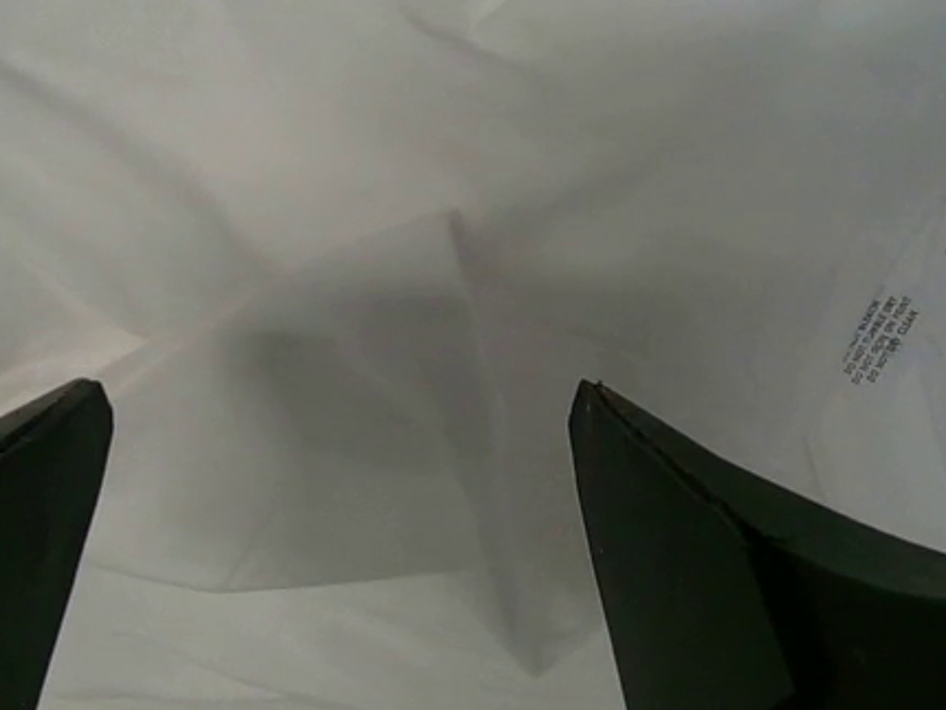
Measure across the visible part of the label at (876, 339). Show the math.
Physical size ≈ 2.2 cm
Opposite edges: (853, 380), (902, 297)
Apparent size = √((902 - 853)² + (380 - 297)²) = 96 px
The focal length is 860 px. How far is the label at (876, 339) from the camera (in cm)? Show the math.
Depth = focal length · physical size / apparent size = 860 · 2.2 / 96 = 19.7 cm
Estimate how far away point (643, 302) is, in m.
0.204
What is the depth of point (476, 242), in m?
0.205
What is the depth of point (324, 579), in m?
0.244
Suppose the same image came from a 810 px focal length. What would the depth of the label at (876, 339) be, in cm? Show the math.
Depth = focal length · physical size / apparent size = 810 · 2.2 / 96 = 18.6 cm
